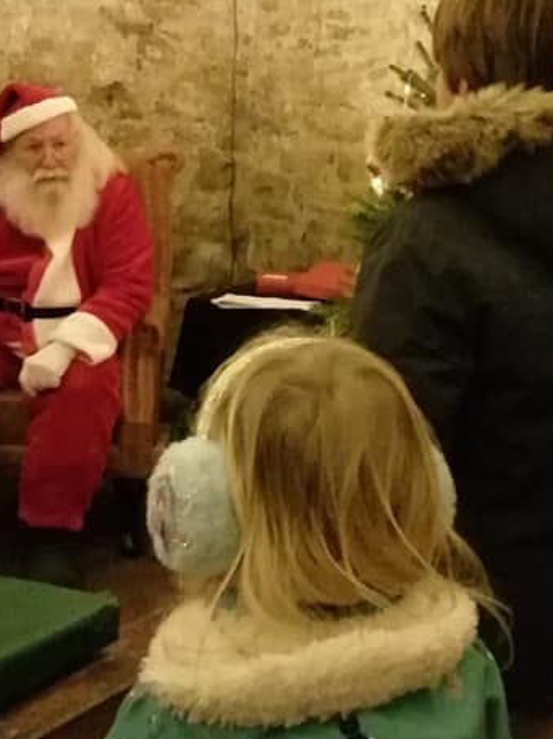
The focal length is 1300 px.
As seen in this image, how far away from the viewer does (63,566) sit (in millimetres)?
3547

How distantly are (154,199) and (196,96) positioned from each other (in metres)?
1.68

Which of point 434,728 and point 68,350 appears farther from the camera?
point 68,350

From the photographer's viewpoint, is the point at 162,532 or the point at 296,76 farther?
the point at 296,76

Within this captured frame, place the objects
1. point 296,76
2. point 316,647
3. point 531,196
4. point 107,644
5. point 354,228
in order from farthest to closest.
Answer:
point 296,76
point 354,228
point 107,644
point 531,196
point 316,647

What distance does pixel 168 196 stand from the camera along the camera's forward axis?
4.36 metres

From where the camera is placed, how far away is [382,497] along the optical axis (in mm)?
1236

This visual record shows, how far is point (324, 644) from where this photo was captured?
3.90ft

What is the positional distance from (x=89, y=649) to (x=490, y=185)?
115cm

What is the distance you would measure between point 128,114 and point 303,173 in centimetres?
82

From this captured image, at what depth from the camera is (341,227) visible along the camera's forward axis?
5.59 metres

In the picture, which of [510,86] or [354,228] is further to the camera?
[354,228]

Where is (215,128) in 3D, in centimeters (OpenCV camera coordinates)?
(-28, -111, 595)

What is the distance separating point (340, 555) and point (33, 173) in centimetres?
277

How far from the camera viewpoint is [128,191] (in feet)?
12.9

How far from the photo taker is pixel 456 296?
61.0 inches

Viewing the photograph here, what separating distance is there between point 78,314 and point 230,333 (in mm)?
934

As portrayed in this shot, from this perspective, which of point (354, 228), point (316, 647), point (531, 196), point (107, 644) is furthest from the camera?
point (354, 228)

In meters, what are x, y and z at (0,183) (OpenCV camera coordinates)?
(-0.81, -0.55, 3.83)

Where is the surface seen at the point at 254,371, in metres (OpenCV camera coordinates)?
(-0.02, 0.00, 1.24)

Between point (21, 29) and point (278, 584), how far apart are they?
14.8 ft

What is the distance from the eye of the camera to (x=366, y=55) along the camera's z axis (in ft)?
17.8

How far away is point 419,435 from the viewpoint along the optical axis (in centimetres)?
127
